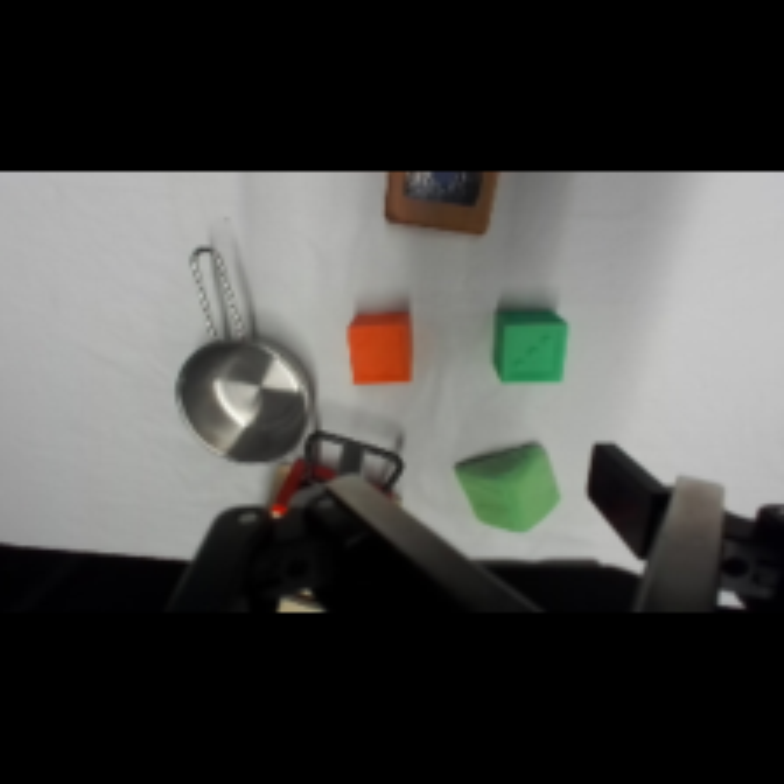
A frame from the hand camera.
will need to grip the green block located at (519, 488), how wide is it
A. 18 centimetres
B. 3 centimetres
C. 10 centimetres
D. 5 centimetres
C.
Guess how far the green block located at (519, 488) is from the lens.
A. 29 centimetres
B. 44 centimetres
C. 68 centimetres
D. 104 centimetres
B.
